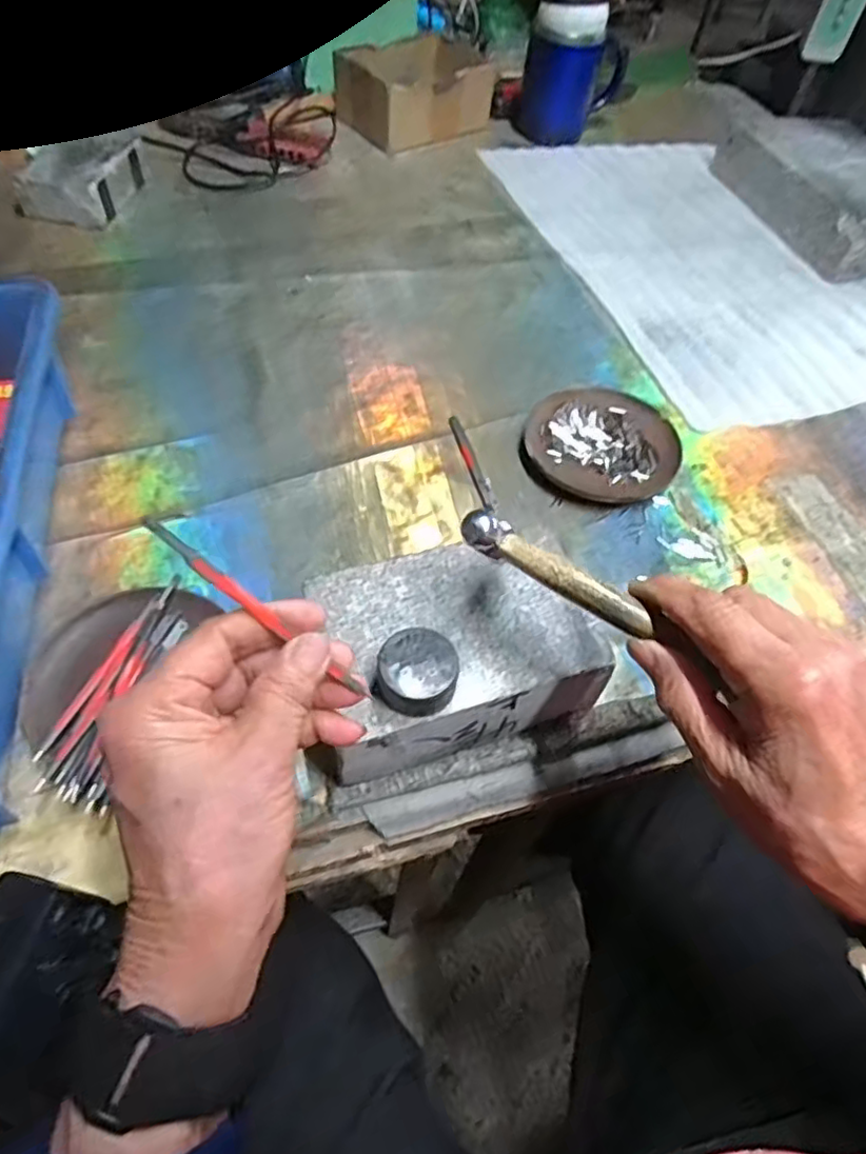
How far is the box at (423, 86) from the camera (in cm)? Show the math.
Endpoints: (334, 91), (493, 91)
True span ≈ 19.4 cm
Span in pixels = 493 - 334 = 159 px
Focal length ≈ 660 px
Depth = focal length · true span / span in pixels = 660 · 19.4 / 159 = 80.5 cm
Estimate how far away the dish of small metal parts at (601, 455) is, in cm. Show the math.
Endpoints: (520, 447), (682, 447)
True span ≈ 12.4 cm
Span in pixels = 682 - 520 = 162 px
Depth = focal length · true span / span in pixels = 660 · 12.4 / 162 = 50.5 cm
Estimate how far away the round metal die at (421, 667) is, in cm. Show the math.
Endpoints: (416, 627), (416, 717)
True span ≈ 4.3 cm
Span in pixels = 717 - 627 = 90 px
Depth = focal length · true span / span in pixels = 660 · 4.3 / 90 = 31.5 cm
